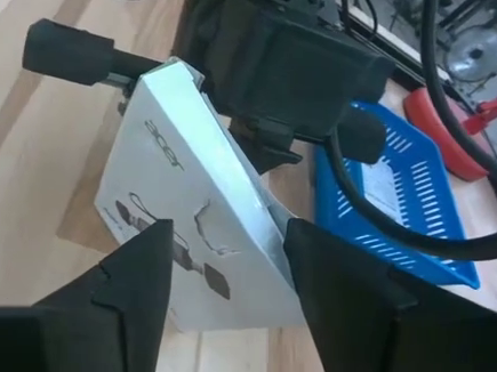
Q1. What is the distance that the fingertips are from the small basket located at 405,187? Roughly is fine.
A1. approx. 29 centimeters

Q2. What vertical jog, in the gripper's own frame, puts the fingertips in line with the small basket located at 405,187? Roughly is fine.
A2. 8 centimeters down

